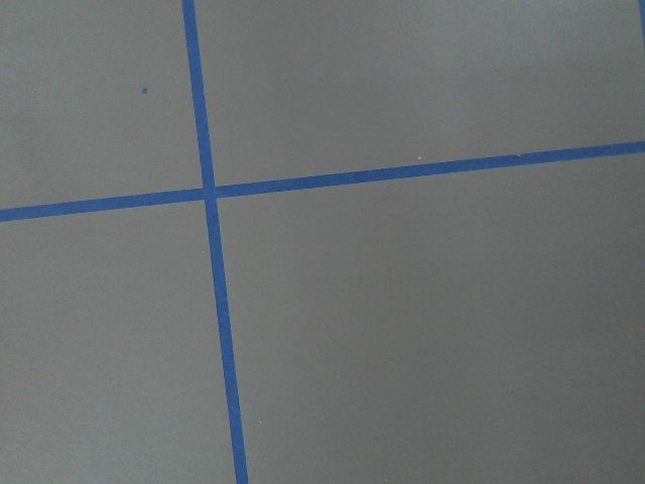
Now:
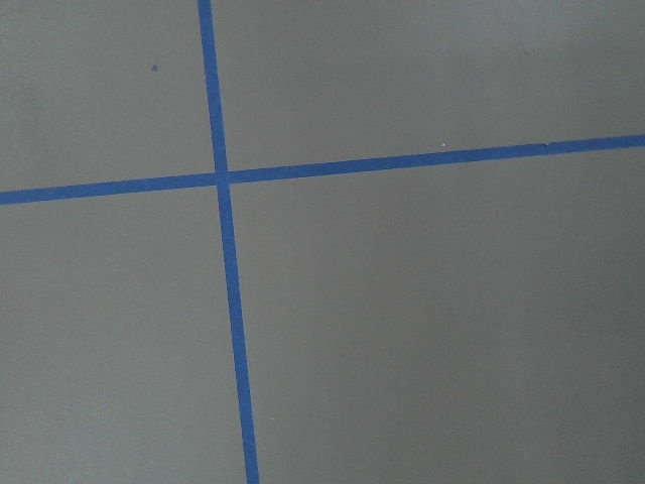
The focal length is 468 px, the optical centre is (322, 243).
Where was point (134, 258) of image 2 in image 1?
[127, 270]
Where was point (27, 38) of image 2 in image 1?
[25, 65]
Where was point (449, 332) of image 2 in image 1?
[429, 336]
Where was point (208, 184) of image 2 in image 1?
[196, 198]
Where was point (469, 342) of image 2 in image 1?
[448, 346]
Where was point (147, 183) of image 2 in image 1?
[138, 198]
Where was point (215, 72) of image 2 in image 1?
[201, 93]
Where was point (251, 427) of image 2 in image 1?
[240, 430]
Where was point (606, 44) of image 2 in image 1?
[573, 60]
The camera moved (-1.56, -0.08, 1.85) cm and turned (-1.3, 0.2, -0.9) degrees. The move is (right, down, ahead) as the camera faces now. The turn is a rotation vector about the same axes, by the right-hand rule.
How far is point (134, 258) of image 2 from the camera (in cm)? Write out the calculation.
Match in image 1: (127, 270)
Lens distortion: small
With the camera's turn undone = (127, 270) rotated by (1.3, -0.2, 0.9) degrees = (125, 256)
Parallax in x = 125 − 134 = -9 px, too small to triangulate
Depth ≈ 37.0 cm
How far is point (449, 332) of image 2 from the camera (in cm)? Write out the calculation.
Match in image 1: (429, 336)
Lens distortion: small
With the camera's turn undone = (429, 336) rotated by (1.3, -0.2, 0.9) degrees = (425, 327)
Parallax in x = 425 − 449 = -24 px
Pixels from centre = 425 − 322 = 103 px
Depth = (focal length × move right − pixels from centre × move ahead) ÷ parallax = (468 × (-1.56) − 103 × 1.85) ÷ (-24) = (-730.08 − 190.55) ÷ (-24) = -920.63 ÷ (-24) = 38.4 cm
